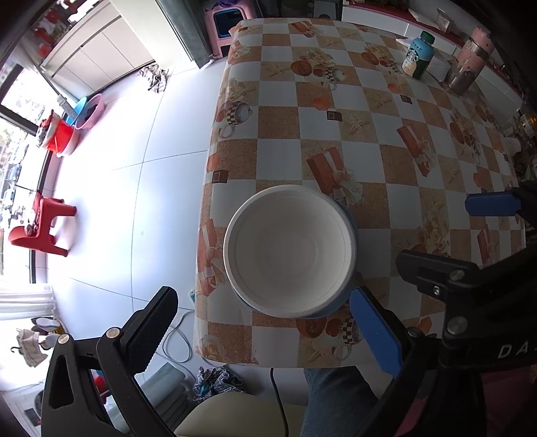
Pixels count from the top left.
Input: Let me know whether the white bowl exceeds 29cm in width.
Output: no
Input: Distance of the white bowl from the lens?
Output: about 24.2cm
